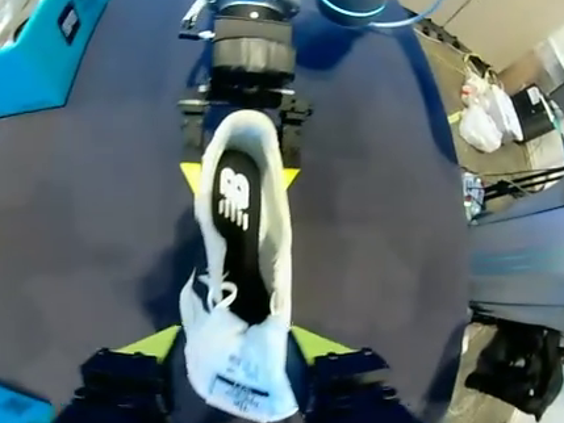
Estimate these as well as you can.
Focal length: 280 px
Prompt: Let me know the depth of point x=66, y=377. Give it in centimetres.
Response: Around 21.5 centimetres

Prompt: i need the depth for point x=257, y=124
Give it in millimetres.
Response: Around 216 millimetres

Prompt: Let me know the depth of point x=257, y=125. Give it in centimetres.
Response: Around 21.7 centimetres

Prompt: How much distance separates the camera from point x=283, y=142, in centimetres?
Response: Around 26.9 centimetres

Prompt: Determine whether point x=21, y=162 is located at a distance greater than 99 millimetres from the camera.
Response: Yes

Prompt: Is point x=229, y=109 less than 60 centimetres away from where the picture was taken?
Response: Yes

